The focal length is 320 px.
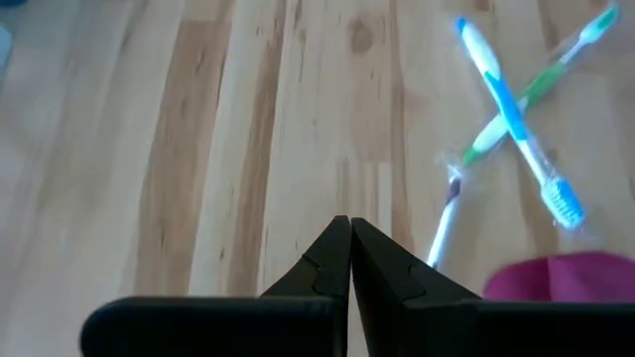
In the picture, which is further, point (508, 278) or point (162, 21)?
point (162, 21)

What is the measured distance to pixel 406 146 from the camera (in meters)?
0.24

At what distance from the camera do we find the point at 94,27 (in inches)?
10.38

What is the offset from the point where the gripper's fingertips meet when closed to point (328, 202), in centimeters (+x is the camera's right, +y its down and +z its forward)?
(-0.4, -0.5, 11.6)

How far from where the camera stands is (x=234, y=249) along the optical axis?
0.705ft

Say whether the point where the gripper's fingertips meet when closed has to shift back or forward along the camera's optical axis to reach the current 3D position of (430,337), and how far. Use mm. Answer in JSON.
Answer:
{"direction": "back", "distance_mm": 62}

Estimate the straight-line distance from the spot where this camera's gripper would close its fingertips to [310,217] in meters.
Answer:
0.11

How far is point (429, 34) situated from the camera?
0.882 feet

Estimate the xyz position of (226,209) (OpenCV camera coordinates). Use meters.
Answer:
(-0.064, 0.019, 0.222)

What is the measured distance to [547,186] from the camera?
207 mm

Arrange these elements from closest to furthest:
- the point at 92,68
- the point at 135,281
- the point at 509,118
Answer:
the point at 135,281, the point at 509,118, the point at 92,68

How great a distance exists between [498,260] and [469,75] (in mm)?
145

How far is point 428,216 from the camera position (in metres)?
0.22

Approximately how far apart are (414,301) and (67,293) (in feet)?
0.78

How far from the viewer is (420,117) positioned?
246 mm

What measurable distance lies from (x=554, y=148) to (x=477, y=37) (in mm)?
105

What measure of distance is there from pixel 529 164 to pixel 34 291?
341 mm

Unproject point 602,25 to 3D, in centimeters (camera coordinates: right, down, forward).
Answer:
(23.0, -12.8, 26.0)

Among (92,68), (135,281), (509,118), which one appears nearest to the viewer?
(135,281)

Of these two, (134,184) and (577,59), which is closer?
(134,184)

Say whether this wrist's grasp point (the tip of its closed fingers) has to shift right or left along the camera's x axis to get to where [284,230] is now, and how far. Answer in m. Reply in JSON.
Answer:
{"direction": "left", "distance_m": 0.034}

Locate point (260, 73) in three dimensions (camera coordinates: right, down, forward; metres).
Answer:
(-0.047, -0.086, 0.254)

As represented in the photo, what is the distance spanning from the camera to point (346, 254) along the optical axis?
0.08 m

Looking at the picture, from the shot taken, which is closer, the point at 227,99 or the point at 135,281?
the point at 135,281

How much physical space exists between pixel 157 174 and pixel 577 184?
0.30 meters

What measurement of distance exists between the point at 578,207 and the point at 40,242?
34.6 centimetres

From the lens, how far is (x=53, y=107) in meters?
0.24
